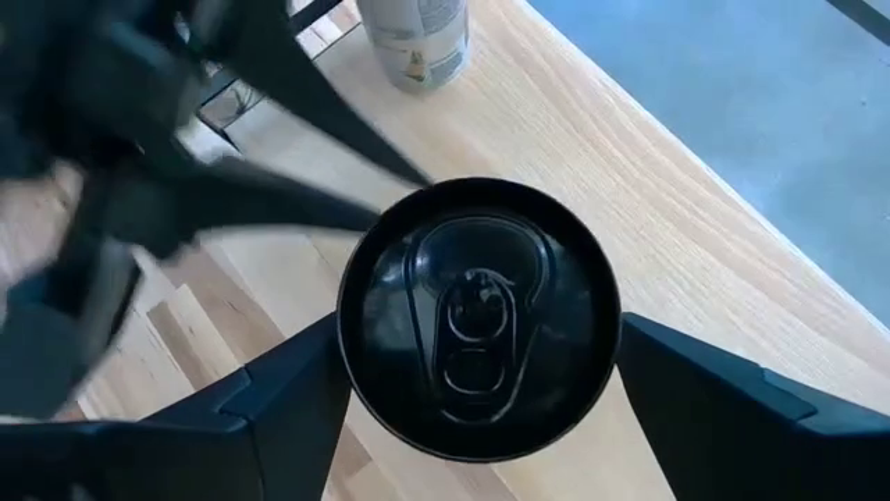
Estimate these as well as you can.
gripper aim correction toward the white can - 3cm to the left and 8cm up.
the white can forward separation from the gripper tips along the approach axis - 16cm.
